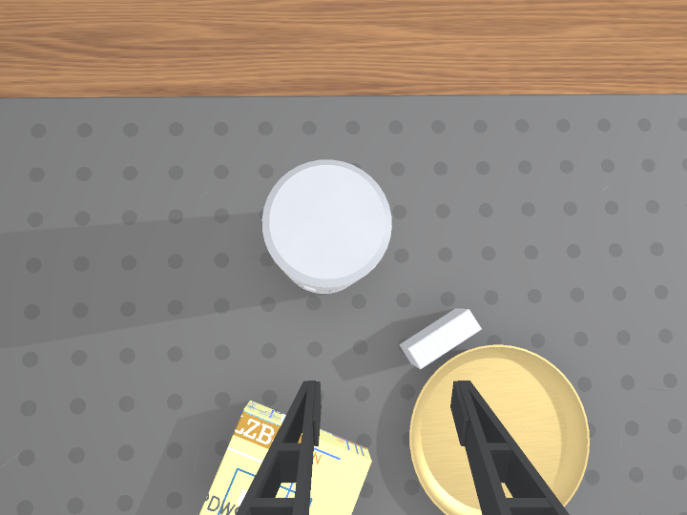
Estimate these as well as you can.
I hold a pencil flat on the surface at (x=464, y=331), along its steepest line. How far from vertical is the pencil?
90°.
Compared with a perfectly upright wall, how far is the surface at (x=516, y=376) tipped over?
90°.
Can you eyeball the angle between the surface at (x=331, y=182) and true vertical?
90°.
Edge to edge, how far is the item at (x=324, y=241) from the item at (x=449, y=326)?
5.7 cm.
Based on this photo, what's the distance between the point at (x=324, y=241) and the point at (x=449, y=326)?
13.2 cm.
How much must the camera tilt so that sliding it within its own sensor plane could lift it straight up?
83°.
